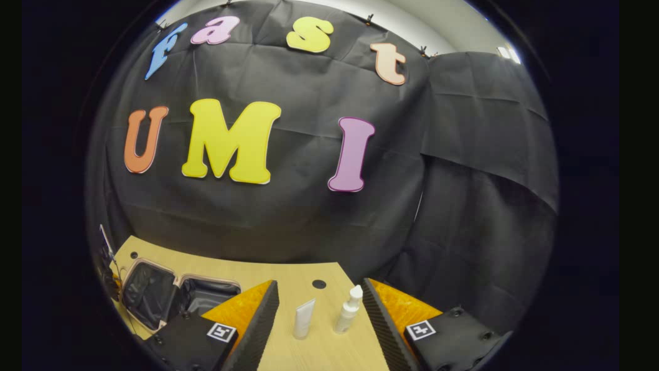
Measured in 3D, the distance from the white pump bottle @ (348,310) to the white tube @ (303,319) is 5 inches.
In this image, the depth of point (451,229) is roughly 33 inches.
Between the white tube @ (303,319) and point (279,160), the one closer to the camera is the white tube @ (303,319).
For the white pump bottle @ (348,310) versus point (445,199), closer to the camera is the white pump bottle @ (348,310).
